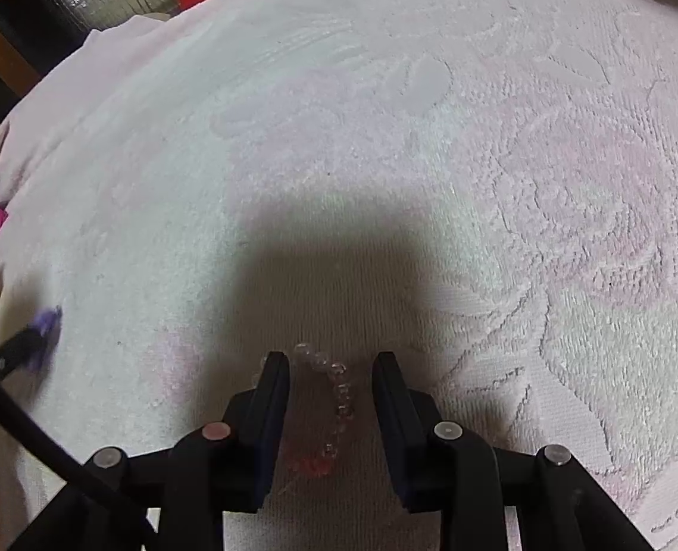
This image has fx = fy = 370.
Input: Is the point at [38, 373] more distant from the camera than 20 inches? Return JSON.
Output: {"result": false}
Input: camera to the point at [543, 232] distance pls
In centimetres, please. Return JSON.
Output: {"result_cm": 13.2}
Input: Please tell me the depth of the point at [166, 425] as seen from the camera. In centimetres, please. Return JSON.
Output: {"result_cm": 14.5}
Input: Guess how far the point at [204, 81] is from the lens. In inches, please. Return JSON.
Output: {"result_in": 10.9}
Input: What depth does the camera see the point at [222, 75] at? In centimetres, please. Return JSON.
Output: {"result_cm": 26.9}
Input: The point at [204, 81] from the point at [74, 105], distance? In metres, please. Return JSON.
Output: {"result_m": 0.338}
